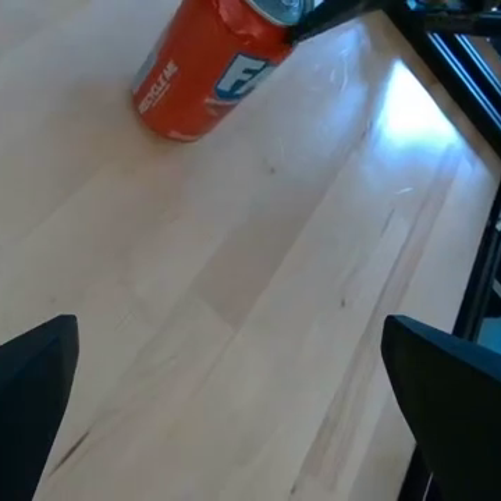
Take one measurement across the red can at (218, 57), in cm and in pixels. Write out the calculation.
Physical size ≈ 6.1 cm
Opposite edges: (168, 26), (258, 82)
Size in the image = sqrt((258 - 168)^2 + (82 - 26)^2) = 106 px
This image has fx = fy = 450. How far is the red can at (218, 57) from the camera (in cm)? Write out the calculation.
Depth = focal length * physical size / size in the image = 450 * 6.1 / 106 = 25.9 cm
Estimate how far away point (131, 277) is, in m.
0.28
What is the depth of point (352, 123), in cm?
43.0
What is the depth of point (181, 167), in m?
0.32
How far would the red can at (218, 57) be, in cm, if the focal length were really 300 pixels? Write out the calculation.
Depth = focal length * physical size / size in the image = 300 * 6.1 / 106 = 17.3 cm
